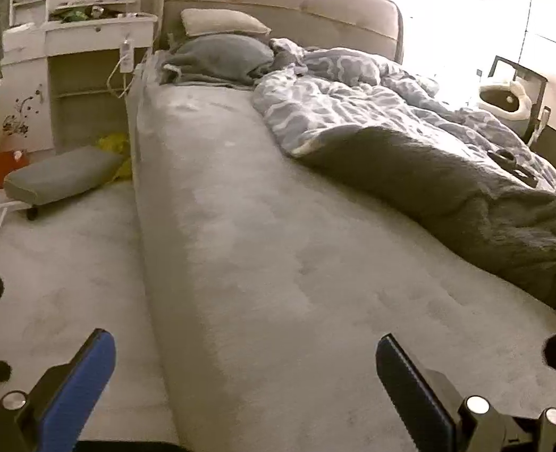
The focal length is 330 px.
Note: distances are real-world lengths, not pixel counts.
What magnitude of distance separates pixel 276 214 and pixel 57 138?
1.41m

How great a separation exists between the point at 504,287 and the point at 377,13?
1932 mm

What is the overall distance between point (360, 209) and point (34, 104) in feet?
4.61

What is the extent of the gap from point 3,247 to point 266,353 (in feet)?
3.34

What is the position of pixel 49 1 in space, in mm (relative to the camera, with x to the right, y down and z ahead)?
(-1034, -1101, 984)

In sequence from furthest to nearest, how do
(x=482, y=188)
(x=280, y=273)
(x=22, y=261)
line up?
1. (x=22, y=261)
2. (x=482, y=188)
3. (x=280, y=273)

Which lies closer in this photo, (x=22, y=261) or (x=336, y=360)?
(x=336, y=360)

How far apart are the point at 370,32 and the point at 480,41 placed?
0.89 m

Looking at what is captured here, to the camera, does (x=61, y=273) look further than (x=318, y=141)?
Yes

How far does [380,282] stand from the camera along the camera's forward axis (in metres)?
0.31

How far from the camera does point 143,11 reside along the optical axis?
4.017ft

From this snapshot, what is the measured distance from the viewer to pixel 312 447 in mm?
173

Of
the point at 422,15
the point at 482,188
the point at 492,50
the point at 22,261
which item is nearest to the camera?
the point at 482,188

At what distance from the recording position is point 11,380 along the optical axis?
47.0cm

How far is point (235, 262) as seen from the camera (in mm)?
312

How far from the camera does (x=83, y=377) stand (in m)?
0.07

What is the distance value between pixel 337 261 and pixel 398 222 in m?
0.13

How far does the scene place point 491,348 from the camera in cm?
25.1

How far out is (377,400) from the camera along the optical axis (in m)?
0.20

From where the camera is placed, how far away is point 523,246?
1.093ft

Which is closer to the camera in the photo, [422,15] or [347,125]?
[347,125]

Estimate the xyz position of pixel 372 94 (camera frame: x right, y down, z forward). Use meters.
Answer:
(0.349, -0.470, 1.079)

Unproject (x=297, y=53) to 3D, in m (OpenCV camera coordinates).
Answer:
(0.100, -0.735, 1.264)
